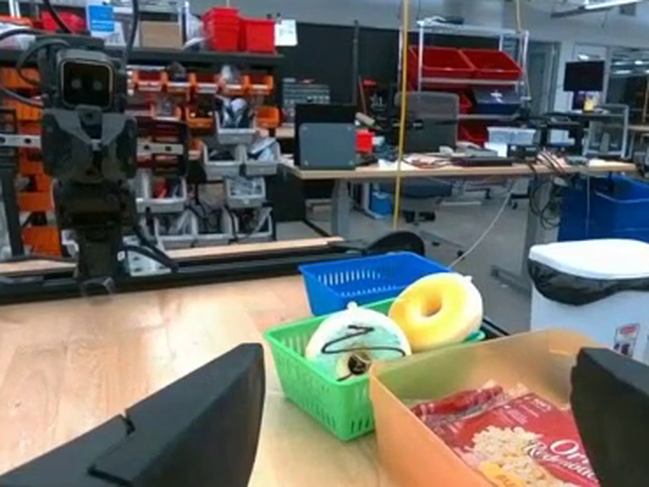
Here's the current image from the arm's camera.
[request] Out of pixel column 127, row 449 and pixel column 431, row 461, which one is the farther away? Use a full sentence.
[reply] Given pixel column 127, row 449 and pixel column 431, row 461, the farther one from the lens is pixel column 431, row 461.
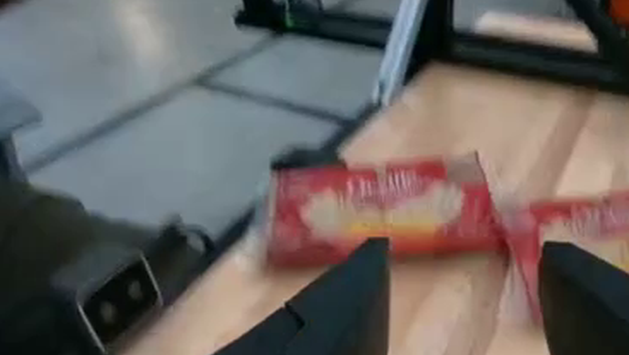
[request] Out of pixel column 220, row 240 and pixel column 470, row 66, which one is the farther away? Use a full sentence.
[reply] Given pixel column 220, row 240 and pixel column 470, row 66, the farther one from the lens is pixel column 470, row 66.
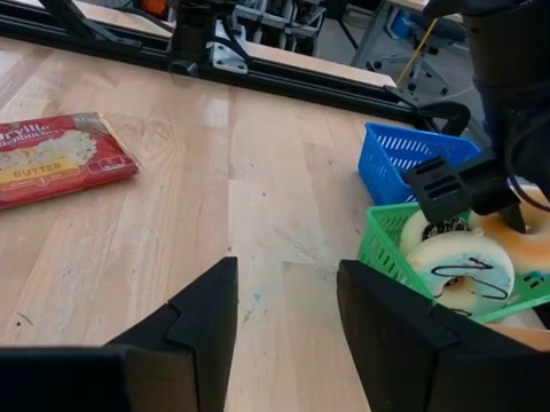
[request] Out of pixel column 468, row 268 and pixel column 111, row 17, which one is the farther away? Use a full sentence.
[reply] Given pixel column 468, row 268 and pixel column 111, row 17, the farther one from the lens is pixel column 111, row 17.
